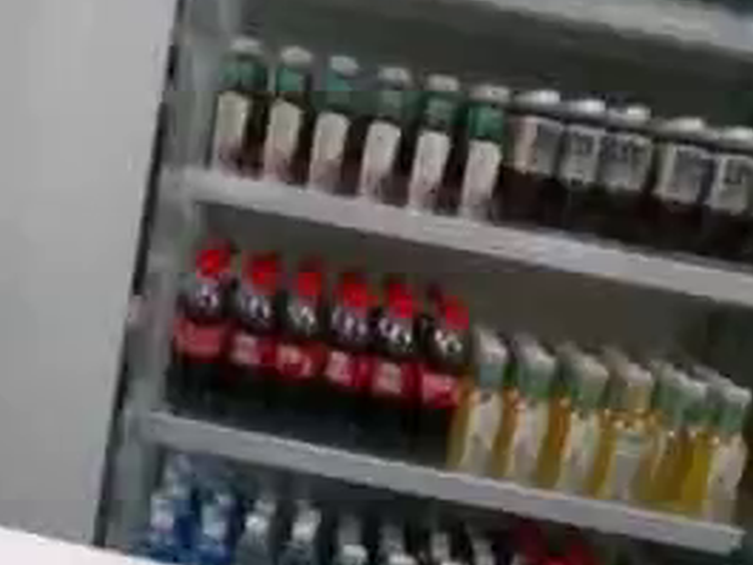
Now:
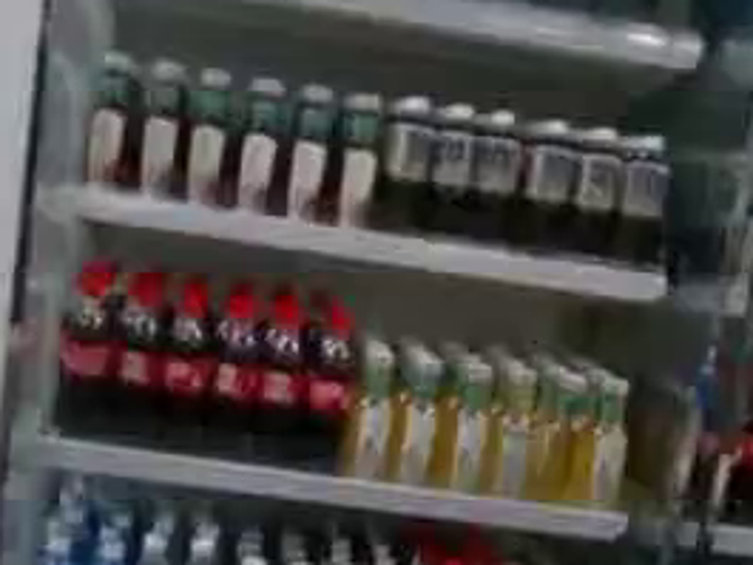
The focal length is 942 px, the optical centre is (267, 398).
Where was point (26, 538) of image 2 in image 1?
[133, 510]
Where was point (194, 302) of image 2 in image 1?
[309, 288]
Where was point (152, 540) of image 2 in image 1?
[253, 521]
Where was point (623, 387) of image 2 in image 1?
[745, 397]
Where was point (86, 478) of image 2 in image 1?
[192, 456]
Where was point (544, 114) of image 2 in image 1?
[678, 111]
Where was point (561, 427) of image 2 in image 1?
[676, 434]
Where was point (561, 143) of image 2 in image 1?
[695, 142]
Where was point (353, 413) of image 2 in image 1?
[463, 407]
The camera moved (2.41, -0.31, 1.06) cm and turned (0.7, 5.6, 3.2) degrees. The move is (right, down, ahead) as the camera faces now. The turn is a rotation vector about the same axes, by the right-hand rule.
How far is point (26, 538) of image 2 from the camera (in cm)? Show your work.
In image 1: (133, 510)
Lens distortion: small
With the camera's turn undone = (133, 510) rotated by (-0.7, -5.6, -3.2) degrees = (44, 534)
Parallax in x = 44 - 26 = 18 px
Pixels from centre = 44 - 267 = -223 px
Depth = (focal length × move right - pixels from centre × move ahead) / parallax = (942 × 2.41 - (-223) × 1.06) / 18 = (2270.22 - (-236.38)) / 18 = 2506.6 / 18 = 139.3 cm
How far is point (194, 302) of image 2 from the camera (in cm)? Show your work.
In image 1: (309, 288)
Lens distortion: small
With the camera's turn undone = (309, 288) rotated by (-0.7, -5.6, -3.2) degrees = (211, 300)
Parallax in x = 211 - 194 = 17 px
Pixels from centre = 211 - 267 = -56 px
Depth = (focal length × move right - pixels from centre × move ahead) / parallax = (942 × 2.41 - (-56) × 1.06) / 17 = (2270.22 - (-59.36)) / 17 = 2329.58 / 17 = 137.0 cm
